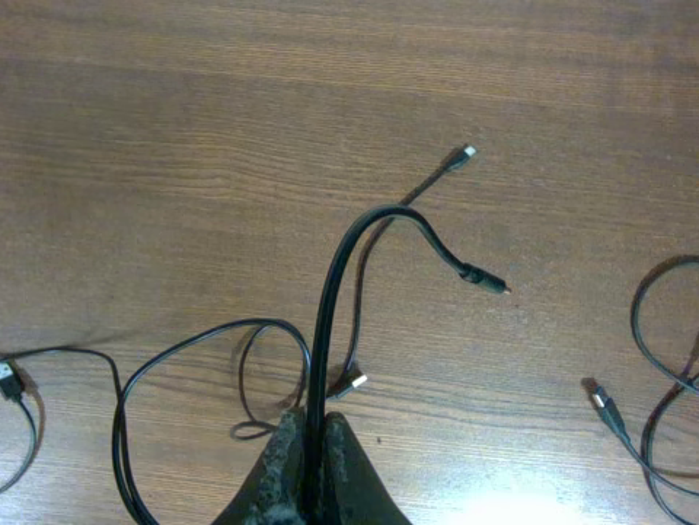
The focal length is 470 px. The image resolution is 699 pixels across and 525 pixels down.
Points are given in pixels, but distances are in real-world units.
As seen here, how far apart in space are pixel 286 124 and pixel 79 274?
8.43 inches

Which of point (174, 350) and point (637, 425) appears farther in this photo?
point (637, 425)

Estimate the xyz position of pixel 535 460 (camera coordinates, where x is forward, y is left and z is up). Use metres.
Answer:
(0.397, -0.152, -0.162)

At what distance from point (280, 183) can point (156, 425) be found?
0.224m

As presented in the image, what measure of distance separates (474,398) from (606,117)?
266 millimetres

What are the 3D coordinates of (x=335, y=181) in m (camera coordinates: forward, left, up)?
(0.399, 0.012, 0.068)

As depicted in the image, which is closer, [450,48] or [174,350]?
[174,350]

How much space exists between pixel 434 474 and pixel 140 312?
0.906 ft

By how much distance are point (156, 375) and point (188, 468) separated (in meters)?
0.080

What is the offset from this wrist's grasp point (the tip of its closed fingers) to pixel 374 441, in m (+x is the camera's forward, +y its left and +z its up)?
(0.294, -0.027, -0.112)

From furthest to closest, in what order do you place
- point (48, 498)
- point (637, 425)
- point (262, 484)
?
point (637, 425) → point (48, 498) → point (262, 484)

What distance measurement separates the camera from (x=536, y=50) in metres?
0.418

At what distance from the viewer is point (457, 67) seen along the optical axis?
412 mm

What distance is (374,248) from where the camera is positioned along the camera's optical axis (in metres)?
0.398

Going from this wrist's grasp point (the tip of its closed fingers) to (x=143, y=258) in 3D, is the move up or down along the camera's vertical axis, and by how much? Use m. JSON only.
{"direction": "up", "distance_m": 0.038}

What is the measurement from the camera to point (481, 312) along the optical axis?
0.401 metres

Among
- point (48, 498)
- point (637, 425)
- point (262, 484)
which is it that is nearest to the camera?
point (262, 484)

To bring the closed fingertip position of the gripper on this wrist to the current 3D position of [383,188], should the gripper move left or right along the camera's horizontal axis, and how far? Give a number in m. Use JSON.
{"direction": "right", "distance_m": 0.035}

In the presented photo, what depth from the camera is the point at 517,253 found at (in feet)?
1.332

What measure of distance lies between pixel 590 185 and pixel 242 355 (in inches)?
12.86

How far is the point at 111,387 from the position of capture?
0.375 m

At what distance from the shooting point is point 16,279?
0.374 metres

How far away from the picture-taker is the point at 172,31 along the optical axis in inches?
15.60

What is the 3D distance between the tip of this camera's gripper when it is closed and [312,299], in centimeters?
29.8

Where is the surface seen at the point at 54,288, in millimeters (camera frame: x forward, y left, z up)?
(376, 245, -21)

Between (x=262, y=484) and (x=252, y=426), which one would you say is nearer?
(x=262, y=484)

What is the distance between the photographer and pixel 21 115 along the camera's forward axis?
38.2 centimetres
